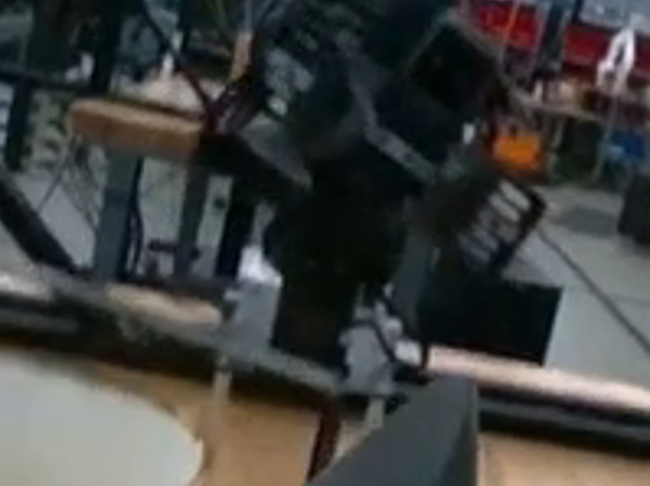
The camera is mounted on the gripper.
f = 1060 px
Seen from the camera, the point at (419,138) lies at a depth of 60.7cm.
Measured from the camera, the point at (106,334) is 79.0cm away.
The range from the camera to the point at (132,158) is 205.5cm.
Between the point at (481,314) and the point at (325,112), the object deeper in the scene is the point at (481,314).
